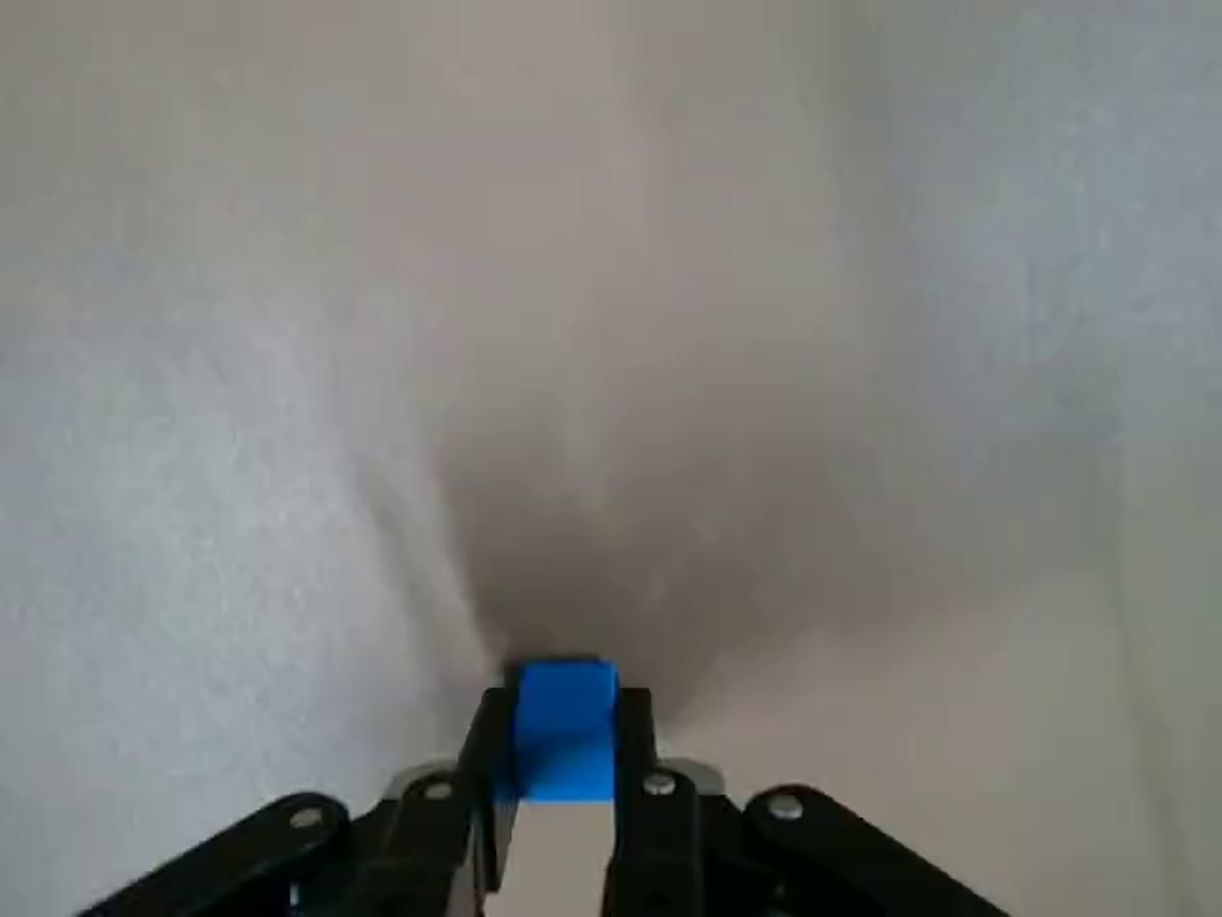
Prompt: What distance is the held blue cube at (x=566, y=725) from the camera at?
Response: That's 135 millimetres.

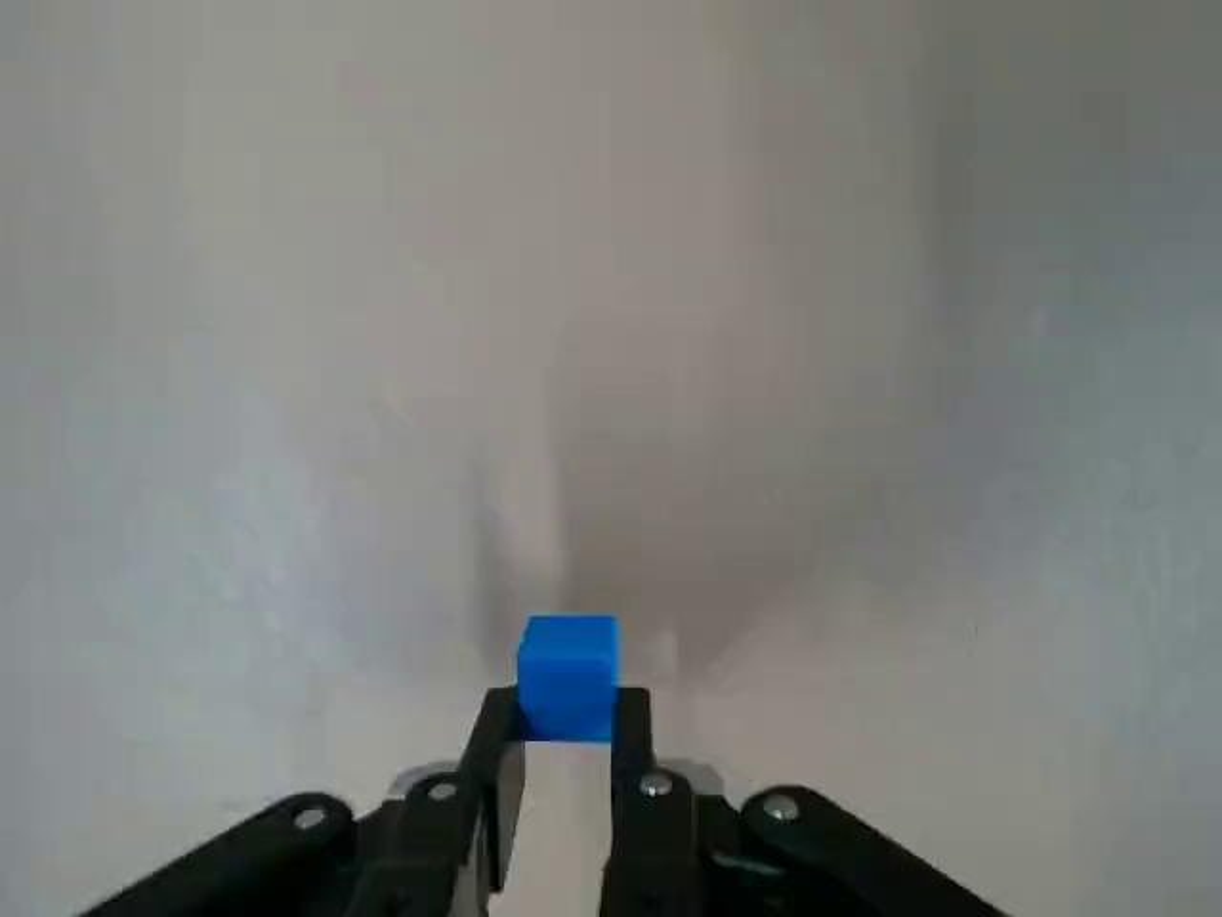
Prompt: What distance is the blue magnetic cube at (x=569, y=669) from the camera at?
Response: That's 142 millimetres.

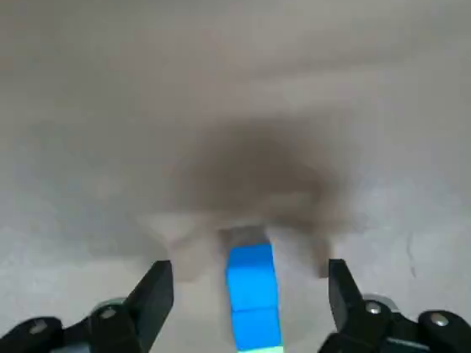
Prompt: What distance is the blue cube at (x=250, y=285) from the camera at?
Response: That's 136 millimetres.

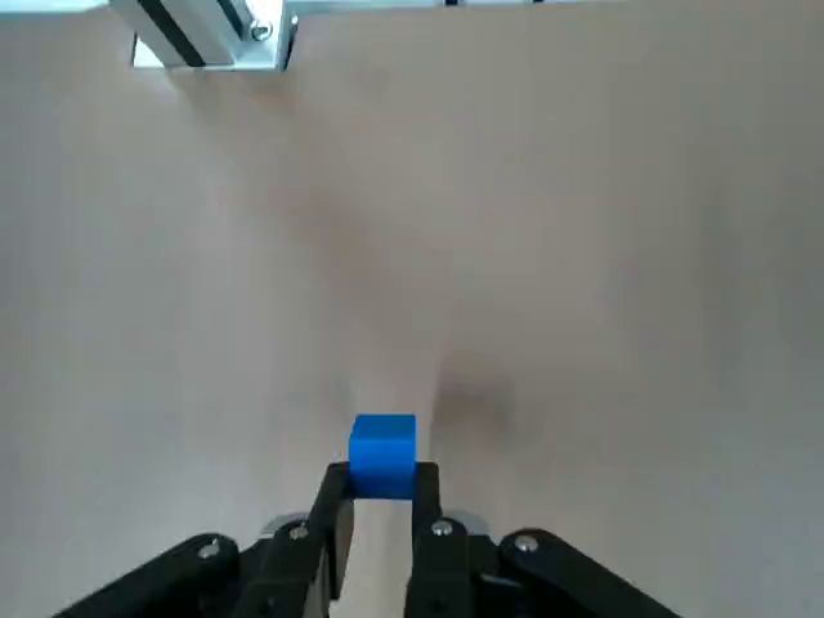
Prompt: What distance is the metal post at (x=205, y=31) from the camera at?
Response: That's 229 millimetres.

